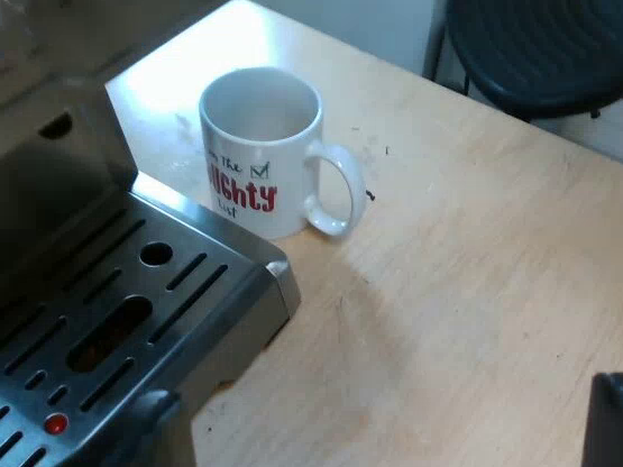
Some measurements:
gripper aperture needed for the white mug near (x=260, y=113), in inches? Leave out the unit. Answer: 3.5
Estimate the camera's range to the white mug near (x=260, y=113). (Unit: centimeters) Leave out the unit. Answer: 49.7
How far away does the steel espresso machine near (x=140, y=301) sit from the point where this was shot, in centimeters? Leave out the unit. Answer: 39.1
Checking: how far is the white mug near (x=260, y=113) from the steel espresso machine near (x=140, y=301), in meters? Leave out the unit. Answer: 0.178
